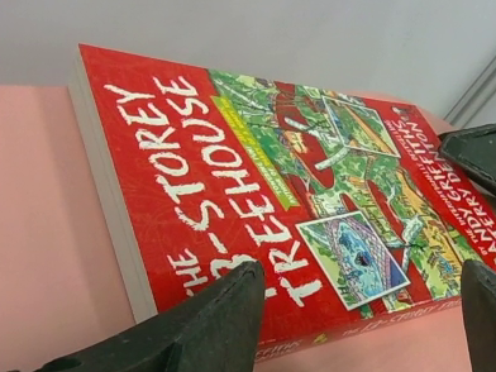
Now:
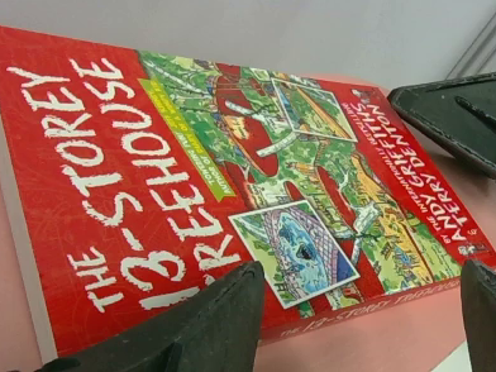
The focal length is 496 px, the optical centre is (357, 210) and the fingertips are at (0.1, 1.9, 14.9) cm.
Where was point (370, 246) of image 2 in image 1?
[417, 255]
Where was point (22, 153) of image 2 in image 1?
[122, 163]
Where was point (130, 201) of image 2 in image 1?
[213, 208]
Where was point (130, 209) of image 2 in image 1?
[214, 215]
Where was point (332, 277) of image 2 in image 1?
[386, 283]
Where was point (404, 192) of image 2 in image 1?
[444, 206]
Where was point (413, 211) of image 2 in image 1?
[452, 224]
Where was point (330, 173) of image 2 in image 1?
[379, 187]
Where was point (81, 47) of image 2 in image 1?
[161, 66]
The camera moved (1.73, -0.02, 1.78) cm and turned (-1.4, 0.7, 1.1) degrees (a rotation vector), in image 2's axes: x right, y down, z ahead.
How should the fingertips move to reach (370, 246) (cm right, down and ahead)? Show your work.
Match in image 1: (417, 255)
Lens distortion: small
Without the rotation = (417, 255) rotated by (1.4, -0.7, -1.1) degrees = (411, 242)
Shift in x = 411 - 370 = 41 px
Pixels from centre = 411 - 357 = 54 px
Depth = (focal length · move right - pixels from centre · move ahead) / shift = (496 · 1.73 - 54 · 1.78) / 41 = (858.08 - 96.12) / 41 = 761.96 / 41 = 18.6 cm
Right of the camera = (x - centre x) · depth / focal length = (370 - 357) · 18.6 / 496 = 0.5 cm
Down from the camera = (y - centre y) · depth / focal length = (246 - 210) · 18.6 / 496 = 1.4 cm
Offset = (right, down, depth) - fingertips = (0.5, 1.4, 18.6) - (0.1, 1.9, 14.9) = (0.4, -0.5, 3.7) cm
Would the fingertips close on that exact spot? no
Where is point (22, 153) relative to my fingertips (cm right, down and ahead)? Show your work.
Match in image 1: (122, 163)
Lens distortion: small
Without the rotation = (122, 163) rotated by (1.4, -0.7, -1.1) degrees = (113, 155)
Shift in x = 113 - 22 = 91 px
Pixels from centre = 113 - 357 = -244 px
Depth = (focal length · move right - pixels from centre · move ahead) / shift = (496 · 1.73 - (-244) · 1.78) / 91 = (858.08 - (-434.32)) / 91 = 1292.4 / 91 = 14.2 cm
Right of the camera = (x - centre x) · depth / focal length = (22 - 357) · 14.2 / 496 = -9.6 cm
Down from the camera = (y - centre y) · depth / focal length = (153 - 210) · 14.2 / 496 = -1.6 cm
Offset = (right, down, depth) - fingertips = (-9.6, -1.6, 14.2) - (0.1, 1.9, 14.9) = (-9.7, -3.5, -0.7) cm
Would the fingertips close on that exact spot? no
